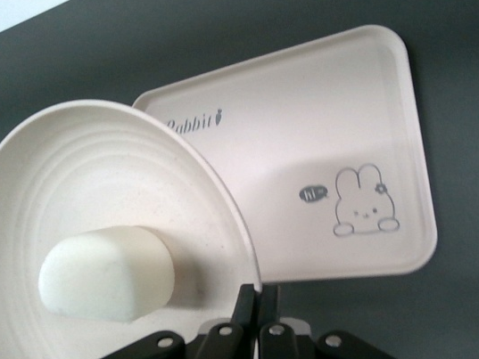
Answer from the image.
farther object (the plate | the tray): tray
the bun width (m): 0.04
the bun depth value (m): 0.15
